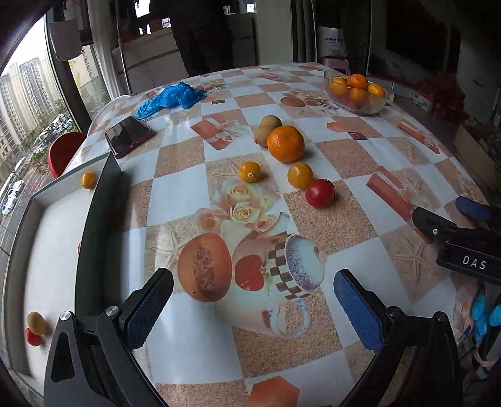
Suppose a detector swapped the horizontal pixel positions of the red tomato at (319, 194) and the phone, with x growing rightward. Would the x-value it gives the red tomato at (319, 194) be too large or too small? too small
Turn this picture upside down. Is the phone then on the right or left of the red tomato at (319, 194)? right
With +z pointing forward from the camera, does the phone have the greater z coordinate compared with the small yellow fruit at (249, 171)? yes
